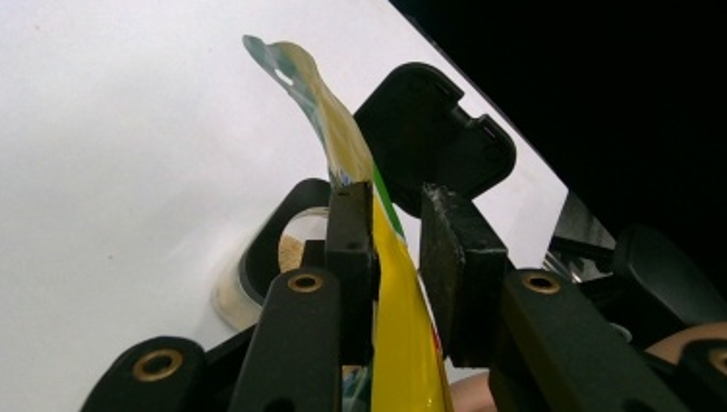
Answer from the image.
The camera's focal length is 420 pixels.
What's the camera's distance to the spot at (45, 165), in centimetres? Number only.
23.5
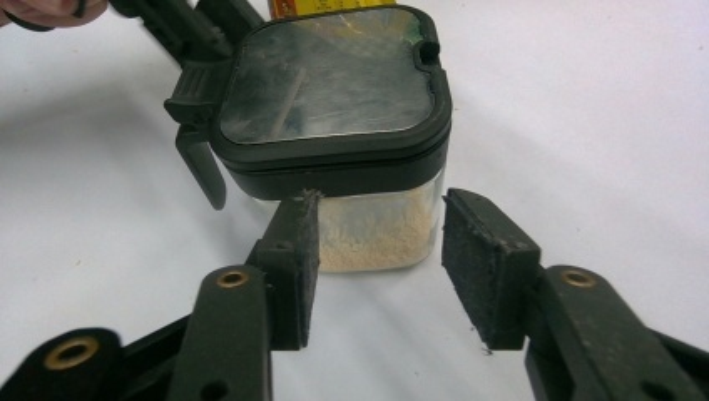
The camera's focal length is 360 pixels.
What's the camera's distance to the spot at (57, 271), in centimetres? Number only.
19.5
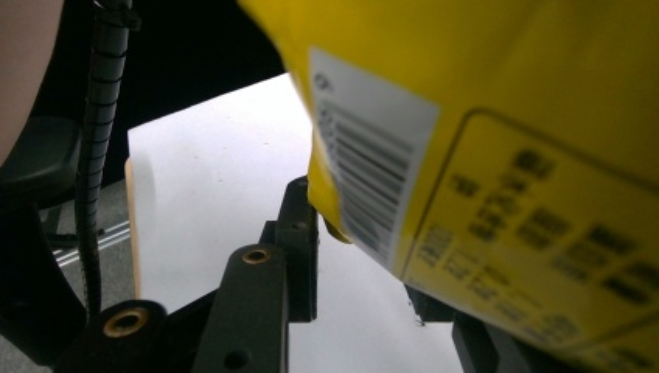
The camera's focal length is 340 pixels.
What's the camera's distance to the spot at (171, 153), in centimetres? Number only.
31.2
